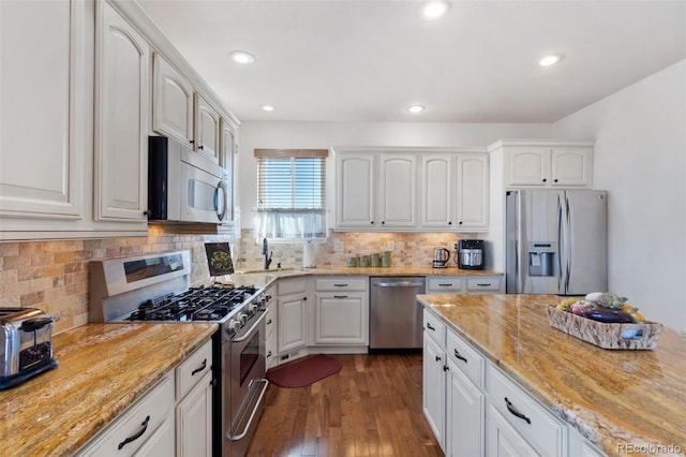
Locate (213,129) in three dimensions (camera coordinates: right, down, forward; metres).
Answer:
(-0.92, -0.71, 2.21)

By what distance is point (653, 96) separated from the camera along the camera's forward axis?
2652 mm

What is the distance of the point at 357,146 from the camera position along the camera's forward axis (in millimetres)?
3607

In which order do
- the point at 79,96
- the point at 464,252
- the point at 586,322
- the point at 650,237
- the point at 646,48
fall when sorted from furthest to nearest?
the point at 464,252
the point at 650,237
the point at 646,48
the point at 586,322
the point at 79,96

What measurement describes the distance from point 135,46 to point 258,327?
1733 millimetres

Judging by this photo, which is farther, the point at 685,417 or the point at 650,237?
the point at 650,237

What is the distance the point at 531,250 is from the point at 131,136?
3.42 metres

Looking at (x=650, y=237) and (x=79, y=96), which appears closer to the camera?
(x=79, y=96)

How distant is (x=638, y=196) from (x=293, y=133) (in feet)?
11.7

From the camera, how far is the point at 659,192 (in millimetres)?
2586

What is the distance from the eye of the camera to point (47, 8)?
93 cm

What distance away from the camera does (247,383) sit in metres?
1.90

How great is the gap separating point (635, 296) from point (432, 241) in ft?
6.37

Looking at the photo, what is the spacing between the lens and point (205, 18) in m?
1.93

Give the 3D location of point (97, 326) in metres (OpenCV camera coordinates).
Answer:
(-1.16, 0.46, 1.46)

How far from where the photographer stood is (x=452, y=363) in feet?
5.22

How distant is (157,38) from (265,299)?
68.9 inches

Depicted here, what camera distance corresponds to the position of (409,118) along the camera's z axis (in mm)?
3736

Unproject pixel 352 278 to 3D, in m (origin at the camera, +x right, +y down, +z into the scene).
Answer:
(0.10, 0.54, 3.36)

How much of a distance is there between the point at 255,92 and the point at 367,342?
280 centimetres

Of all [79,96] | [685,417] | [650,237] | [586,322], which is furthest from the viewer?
[650,237]

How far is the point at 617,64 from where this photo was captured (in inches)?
98.1
